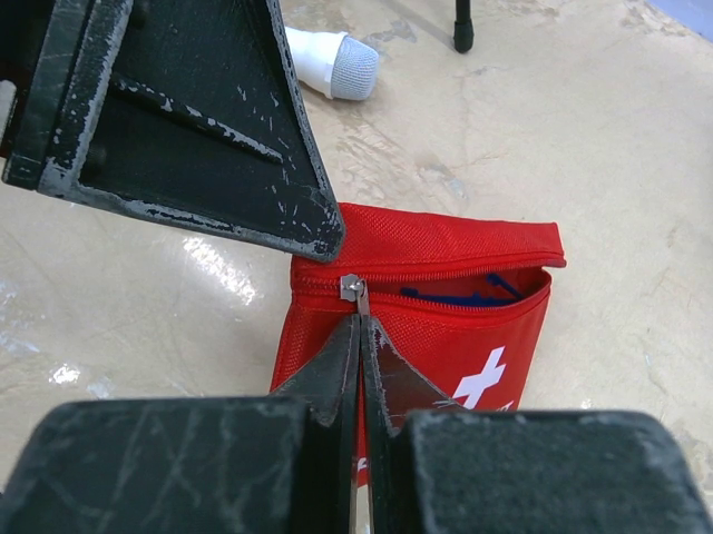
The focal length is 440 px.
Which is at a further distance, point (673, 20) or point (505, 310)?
point (673, 20)

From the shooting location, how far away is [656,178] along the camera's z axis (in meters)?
0.39

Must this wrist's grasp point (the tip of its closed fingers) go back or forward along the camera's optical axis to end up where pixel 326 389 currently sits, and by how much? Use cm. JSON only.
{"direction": "back", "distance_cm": 6.6}

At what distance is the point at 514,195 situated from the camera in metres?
0.36

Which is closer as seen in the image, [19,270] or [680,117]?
[19,270]

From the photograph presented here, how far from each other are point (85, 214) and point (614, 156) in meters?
0.43

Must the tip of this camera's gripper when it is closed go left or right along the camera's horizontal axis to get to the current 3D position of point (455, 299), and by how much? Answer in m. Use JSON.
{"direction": "right", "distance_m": 0.039}

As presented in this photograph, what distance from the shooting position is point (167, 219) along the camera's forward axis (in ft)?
0.31

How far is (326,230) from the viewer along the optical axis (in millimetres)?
135

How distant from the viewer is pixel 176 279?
0.29 meters

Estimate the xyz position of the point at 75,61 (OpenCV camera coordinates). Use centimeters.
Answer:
(-4.9, -3.6, 7.3)

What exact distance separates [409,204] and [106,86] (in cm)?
27.7

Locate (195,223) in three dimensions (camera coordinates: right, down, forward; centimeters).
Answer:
(-3.9, -1.2, 10.0)

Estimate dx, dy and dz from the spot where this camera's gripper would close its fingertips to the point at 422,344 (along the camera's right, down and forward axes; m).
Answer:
(0.023, 0.008, 0.013)

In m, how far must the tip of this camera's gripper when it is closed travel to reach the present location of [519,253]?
0.08

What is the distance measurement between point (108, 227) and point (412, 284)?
241mm

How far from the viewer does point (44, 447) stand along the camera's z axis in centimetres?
3.2

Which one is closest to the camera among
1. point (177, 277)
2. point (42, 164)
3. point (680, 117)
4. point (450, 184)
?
point (42, 164)

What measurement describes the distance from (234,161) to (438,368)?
11.0 cm

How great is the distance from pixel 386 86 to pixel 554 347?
0.26m

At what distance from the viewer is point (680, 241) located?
0.37 meters

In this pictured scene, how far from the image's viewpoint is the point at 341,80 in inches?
13.18

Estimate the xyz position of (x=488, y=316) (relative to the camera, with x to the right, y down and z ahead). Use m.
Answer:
(0.049, 0.017, 0.175)

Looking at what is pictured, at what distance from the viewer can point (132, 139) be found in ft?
0.30

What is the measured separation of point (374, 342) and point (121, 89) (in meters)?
0.08

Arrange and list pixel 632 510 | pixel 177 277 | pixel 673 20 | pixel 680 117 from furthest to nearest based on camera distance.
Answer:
pixel 673 20, pixel 680 117, pixel 177 277, pixel 632 510

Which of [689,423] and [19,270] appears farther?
[689,423]
